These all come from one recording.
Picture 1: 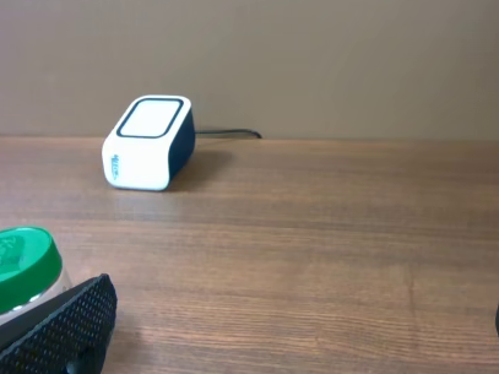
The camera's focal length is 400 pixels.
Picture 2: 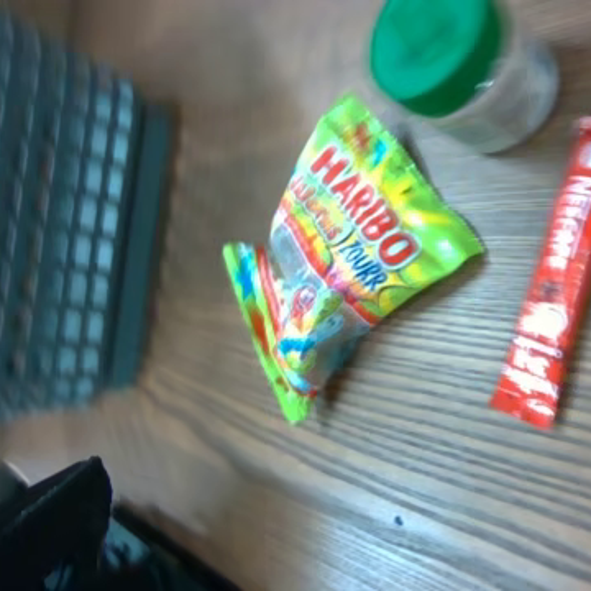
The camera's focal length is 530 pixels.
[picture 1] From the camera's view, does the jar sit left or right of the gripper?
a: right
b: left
b
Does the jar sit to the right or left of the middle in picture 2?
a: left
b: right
b
